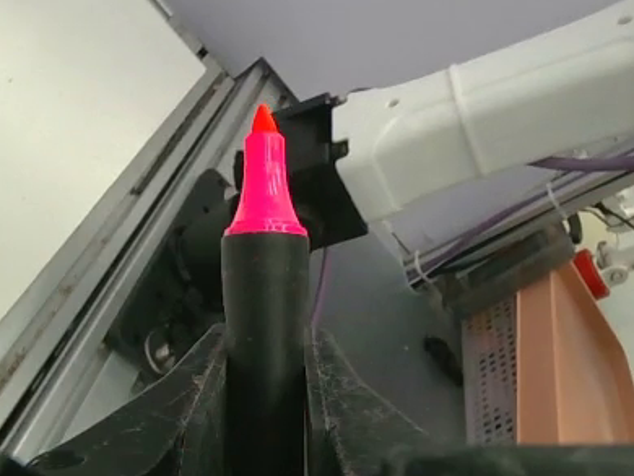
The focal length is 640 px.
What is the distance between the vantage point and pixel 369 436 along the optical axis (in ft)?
0.267

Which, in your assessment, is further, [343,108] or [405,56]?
[405,56]

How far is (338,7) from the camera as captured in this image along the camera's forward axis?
0.625 metres

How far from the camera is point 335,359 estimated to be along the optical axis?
11.8 cm

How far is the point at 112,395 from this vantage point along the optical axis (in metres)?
0.350

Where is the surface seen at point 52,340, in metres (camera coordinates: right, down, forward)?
(-0.145, 0.056, 0.341)

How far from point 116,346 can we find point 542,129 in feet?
0.858

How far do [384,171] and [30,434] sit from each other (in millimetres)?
224

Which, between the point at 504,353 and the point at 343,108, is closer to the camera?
the point at 343,108

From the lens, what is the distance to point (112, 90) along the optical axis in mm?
473

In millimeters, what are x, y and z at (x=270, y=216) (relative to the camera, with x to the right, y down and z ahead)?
(-8, -4, 115)

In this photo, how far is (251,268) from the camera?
11.3cm

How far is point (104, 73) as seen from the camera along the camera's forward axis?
47.3 cm

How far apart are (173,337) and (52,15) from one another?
0.251 meters

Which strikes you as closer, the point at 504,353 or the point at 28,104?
the point at 28,104

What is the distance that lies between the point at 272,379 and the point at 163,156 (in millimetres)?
412

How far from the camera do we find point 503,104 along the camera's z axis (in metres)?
0.319

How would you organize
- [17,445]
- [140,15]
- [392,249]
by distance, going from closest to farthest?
[17,445], [140,15], [392,249]

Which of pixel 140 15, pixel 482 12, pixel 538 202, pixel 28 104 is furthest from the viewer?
pixel 538 202

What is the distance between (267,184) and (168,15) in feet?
1.793

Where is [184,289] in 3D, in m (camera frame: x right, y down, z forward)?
(-0.089, 0.035, 0.421)

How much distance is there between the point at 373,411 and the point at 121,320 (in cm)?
30.2

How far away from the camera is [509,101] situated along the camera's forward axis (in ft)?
1.044
